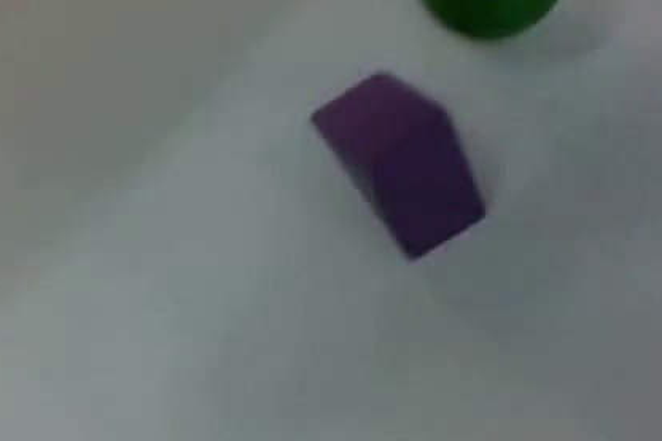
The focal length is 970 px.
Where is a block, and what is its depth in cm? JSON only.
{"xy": [401, 166], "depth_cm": 28.7}
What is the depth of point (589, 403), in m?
0.296
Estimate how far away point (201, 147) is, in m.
0.314
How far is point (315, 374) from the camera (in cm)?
30.2
